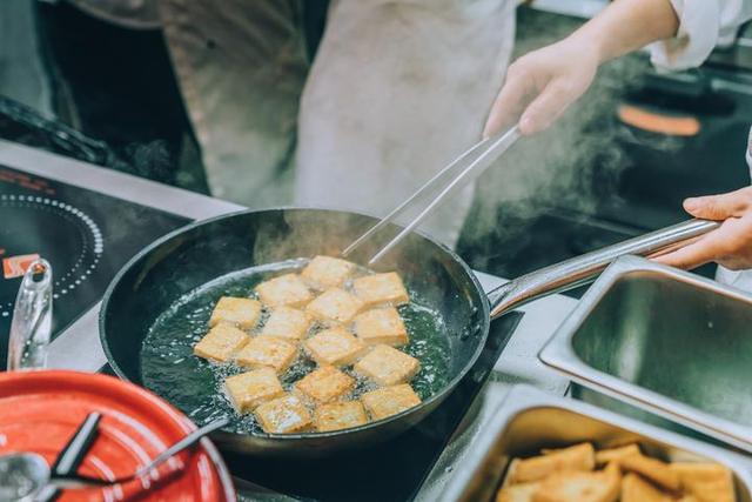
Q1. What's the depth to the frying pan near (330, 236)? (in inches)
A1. Approximately 38.5 inches.

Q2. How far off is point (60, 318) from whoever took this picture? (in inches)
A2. About 34.5 inches from the camera.

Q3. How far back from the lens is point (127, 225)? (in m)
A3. That's 1.004 meters.

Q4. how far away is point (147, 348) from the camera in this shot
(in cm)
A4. Close to 85.7 centimeters.

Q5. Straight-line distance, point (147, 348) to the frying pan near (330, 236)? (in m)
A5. Somewhere around 0.205 meters.

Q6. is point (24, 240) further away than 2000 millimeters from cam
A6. no

